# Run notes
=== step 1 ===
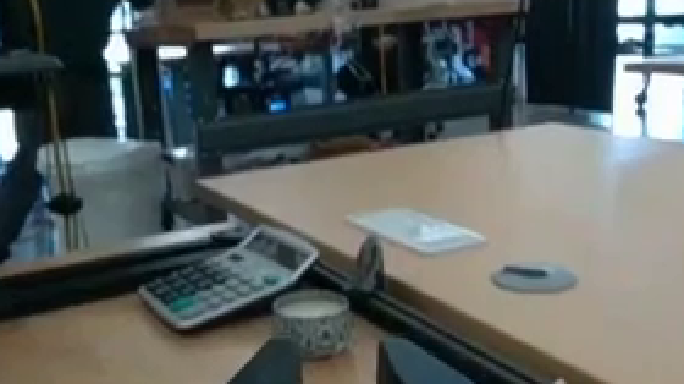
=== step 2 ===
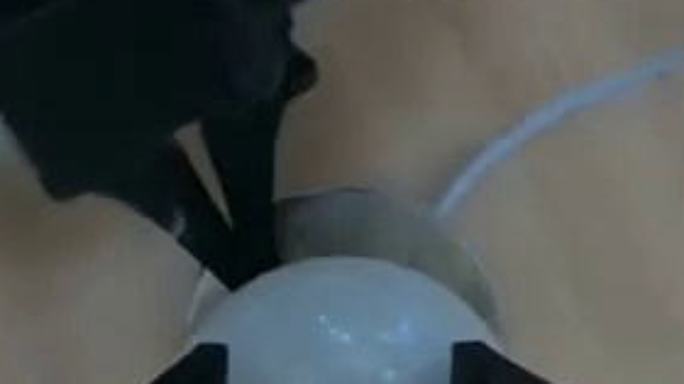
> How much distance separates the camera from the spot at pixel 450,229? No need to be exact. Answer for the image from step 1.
3 ft.
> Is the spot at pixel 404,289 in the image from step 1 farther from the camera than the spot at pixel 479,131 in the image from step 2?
Yes.
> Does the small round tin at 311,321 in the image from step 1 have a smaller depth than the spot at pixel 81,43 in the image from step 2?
No.
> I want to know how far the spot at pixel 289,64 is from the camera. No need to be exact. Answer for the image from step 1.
9 ft.
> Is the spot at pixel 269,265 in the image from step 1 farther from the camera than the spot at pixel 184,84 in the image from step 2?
Yes.
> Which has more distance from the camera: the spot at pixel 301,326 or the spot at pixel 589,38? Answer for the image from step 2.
The spot at pixel 589,38.
